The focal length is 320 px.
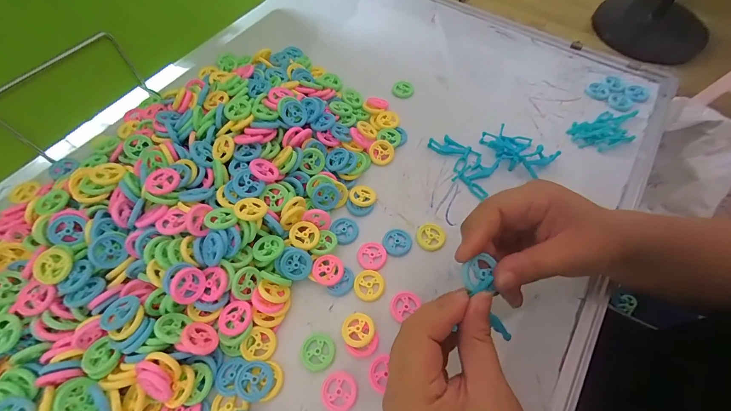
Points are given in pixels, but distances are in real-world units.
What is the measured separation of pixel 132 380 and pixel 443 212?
31.8cm

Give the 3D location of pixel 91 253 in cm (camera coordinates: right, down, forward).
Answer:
(-23.5, 4.1, 27.4)

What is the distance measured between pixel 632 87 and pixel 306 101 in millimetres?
458

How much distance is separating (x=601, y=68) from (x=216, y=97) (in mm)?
541

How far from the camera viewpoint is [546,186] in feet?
0.750

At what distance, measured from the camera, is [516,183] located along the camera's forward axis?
0.376m

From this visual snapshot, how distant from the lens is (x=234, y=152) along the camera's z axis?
0.327 metres

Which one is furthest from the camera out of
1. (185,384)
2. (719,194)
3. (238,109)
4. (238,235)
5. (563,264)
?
(719,194)

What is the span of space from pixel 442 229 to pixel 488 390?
0.180 metres

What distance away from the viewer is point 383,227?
0.348 meters

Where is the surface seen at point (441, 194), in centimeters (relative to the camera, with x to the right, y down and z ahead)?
(8.6, -1.3, 36.5)

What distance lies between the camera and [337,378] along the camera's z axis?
0.894 feet

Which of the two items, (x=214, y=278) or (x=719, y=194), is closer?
(x=214, y=278)

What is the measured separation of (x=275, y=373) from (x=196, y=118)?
27.2cm

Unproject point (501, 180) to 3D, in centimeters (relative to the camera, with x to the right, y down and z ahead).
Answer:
(15.9, -2.9, 37.4)

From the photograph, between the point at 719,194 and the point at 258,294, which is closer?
the point at 258,294

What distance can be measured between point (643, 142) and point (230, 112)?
505 millimetres

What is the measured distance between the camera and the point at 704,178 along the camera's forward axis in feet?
1.802

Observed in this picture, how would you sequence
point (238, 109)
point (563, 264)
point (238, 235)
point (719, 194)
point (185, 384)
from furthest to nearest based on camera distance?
point (719, 194) > point (238, 109) > point (238, 235) > point (185, 384) > point (563, 264)

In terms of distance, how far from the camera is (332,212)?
351 millimetres

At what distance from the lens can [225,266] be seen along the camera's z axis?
0.943 ft

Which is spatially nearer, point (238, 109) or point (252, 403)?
point (252, 403)

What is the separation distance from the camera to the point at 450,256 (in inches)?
12.87
